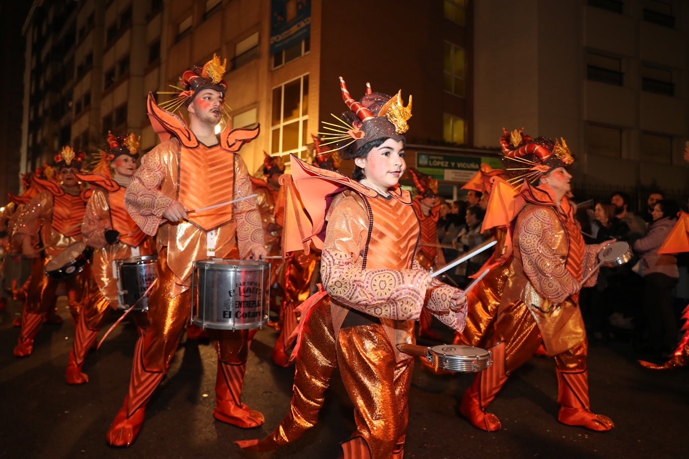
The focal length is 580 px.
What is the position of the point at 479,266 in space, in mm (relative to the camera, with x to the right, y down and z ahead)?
(2252, 617, 9578)

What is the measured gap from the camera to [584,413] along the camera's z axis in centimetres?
448

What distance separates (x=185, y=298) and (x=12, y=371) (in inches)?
136

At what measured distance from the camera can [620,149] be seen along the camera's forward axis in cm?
2308

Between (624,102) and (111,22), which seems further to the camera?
(111,22)

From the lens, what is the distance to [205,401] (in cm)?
516

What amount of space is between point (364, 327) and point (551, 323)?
2.18 metres

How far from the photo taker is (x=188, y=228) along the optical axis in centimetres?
400

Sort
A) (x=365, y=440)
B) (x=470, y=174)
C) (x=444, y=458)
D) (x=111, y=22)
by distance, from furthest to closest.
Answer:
1. (x=111, y=22)
2. (x=470, y=174)
3. (x=444, y=458)
4. (x=365, y=440)

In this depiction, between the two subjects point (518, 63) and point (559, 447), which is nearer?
point (559, 447)

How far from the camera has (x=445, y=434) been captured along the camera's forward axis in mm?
4402

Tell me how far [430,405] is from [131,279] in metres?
2.79

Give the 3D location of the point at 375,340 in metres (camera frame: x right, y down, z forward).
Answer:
(0.15, 0.53, 2.73)

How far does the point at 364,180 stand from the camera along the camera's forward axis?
2.95 metres

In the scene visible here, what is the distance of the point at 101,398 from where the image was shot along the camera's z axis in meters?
5.17

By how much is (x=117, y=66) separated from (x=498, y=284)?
33.3 meters

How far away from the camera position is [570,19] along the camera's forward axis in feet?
71.1

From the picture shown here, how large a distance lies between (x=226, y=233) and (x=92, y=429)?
184 cm

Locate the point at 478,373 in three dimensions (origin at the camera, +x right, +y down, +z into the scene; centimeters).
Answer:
(106, 114, 455)

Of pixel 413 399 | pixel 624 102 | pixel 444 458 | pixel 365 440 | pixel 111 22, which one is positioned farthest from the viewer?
pixel 111 22

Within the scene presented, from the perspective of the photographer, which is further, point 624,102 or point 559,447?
point 624,102

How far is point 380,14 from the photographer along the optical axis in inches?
797

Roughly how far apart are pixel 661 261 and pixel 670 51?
20.6m
